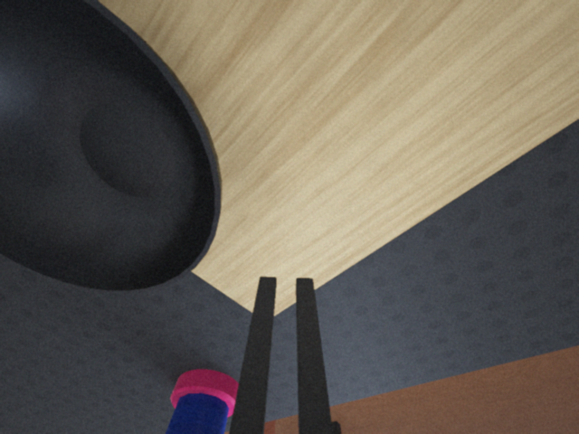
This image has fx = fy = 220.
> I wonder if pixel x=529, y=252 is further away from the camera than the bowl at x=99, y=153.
Yes.
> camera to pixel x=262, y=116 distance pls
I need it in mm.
147 mm.
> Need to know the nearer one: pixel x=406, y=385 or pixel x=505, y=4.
Pixel x=505, y=4.
